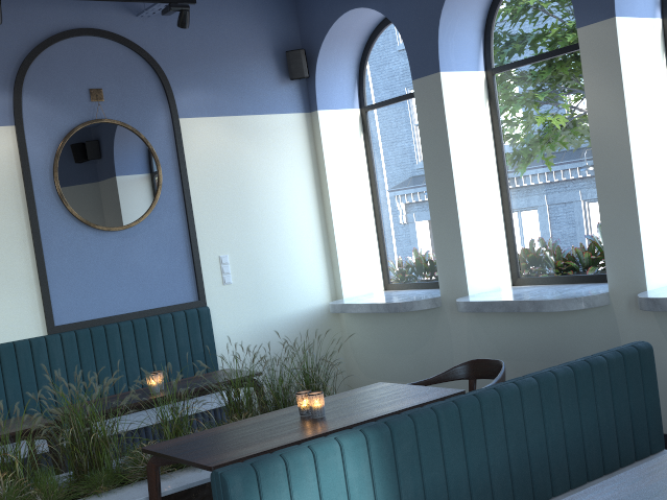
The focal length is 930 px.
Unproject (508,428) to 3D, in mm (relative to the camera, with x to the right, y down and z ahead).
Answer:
(680, 692, 3548)

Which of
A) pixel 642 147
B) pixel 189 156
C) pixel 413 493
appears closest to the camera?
pixel 413 493

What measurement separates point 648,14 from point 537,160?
4.71 ft

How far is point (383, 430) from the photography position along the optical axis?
126 inches

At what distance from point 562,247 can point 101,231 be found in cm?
346

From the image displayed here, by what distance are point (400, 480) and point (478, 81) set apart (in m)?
4.51

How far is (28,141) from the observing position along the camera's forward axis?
6839mm

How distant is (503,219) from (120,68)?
10.5ft

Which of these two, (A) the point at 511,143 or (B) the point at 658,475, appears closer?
(B) the point at 658,475

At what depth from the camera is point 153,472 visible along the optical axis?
14.2ft

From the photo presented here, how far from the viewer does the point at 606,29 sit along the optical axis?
18.5 ft

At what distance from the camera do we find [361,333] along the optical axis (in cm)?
809

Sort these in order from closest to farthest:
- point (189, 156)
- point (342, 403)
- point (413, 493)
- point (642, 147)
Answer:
point (413, 493)
point (342, 403)
point (642, 147)
point (189, 156)

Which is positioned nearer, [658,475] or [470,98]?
[658,475]

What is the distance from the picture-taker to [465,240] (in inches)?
273

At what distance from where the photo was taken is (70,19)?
23.2 ft

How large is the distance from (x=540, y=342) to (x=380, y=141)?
2.72 metres

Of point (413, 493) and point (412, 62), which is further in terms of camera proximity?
point (412, 62)

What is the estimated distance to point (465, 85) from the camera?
7.03m

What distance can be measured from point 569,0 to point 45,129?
3.88m

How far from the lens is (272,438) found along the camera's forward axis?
4.12 m

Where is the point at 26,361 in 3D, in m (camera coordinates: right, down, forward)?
(-2.18, 0.80, 6.65)

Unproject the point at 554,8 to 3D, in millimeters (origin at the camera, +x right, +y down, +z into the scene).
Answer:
(1573, -1711, 6574)
